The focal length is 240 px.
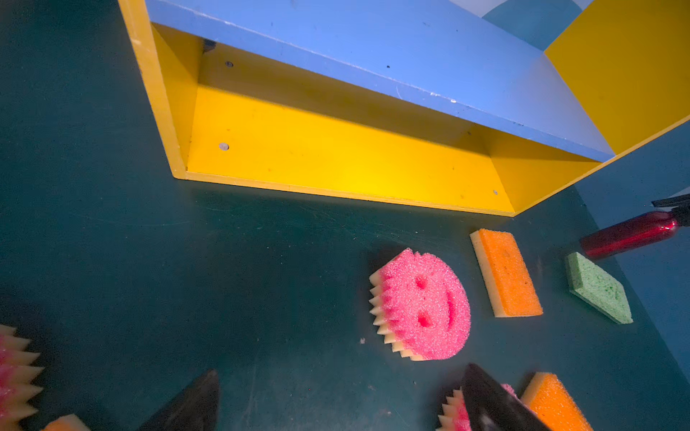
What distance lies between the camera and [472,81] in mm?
231

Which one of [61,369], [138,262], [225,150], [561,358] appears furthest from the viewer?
[561,358]

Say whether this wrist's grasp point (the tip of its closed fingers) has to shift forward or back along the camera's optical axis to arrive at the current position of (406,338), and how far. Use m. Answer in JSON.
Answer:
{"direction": "forward", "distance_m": 0.124}

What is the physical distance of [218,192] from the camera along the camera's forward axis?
0.801 feet

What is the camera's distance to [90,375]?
162 millimetres

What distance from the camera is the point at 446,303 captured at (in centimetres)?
24.7

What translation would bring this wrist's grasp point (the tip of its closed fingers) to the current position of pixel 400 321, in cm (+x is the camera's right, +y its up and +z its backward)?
(5.6, -2.0, -12.7)

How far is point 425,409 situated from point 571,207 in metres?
0.56

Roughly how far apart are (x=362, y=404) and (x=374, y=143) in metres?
0.29

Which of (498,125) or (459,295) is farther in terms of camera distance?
(459,295)

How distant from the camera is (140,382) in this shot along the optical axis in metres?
0.17

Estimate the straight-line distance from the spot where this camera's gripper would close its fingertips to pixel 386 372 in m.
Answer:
0.17

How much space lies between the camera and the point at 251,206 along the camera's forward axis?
0.25m

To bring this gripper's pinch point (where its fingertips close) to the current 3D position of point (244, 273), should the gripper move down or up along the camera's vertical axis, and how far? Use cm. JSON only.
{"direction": "up", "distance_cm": 2.1}

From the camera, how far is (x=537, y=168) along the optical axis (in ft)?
1.25

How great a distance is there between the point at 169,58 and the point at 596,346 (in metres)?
0.62

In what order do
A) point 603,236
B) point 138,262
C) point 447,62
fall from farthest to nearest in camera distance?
point 603,236 > point 447,62 > point 138,262

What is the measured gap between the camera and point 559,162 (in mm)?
354

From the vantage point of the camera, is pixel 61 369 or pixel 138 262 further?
pixel 138 262

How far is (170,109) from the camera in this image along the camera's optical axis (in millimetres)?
172

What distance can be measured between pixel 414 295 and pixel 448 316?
41 mm

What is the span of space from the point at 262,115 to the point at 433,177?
0.826 ft

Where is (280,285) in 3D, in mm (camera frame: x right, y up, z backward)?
(-56, -43, -231)

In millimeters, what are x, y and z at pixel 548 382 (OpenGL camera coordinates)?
(246, -157, -283)

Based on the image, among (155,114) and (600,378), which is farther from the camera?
(600,378)

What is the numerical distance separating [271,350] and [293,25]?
0.744 feet

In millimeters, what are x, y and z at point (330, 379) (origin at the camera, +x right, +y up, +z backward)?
(-8, -117, -215)
